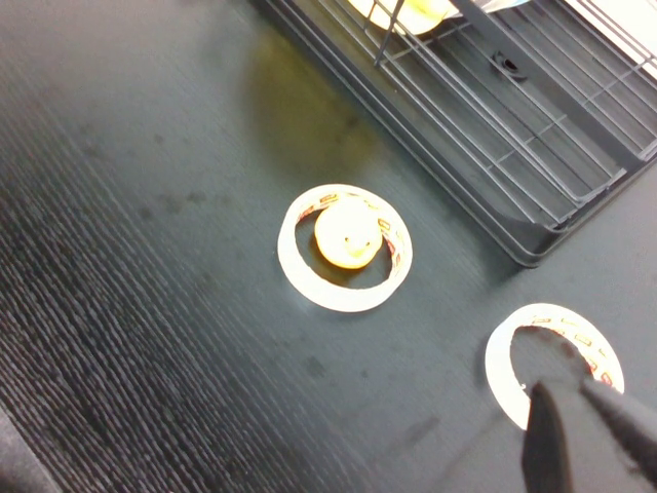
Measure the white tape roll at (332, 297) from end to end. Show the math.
Actual size ≈ 9.3 cm
Edge pixels: (285, 218), (403, 278)
Size in pixels = √((403 - 285)² + (278 - 218)²) = 132 px
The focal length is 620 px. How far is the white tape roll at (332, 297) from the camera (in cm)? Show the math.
Distance from the camera = focal length · actual size / size in pixels = 620 · 9.3 / 132 = 43.7 cm
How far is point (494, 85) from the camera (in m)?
0.58
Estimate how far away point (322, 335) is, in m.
0.42
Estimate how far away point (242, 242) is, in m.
0.43
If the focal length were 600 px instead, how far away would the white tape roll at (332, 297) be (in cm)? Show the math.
Distance from the camera = focal length · actual size / size in pixels = 600 · 9.3 / 132 = 42.3 cm
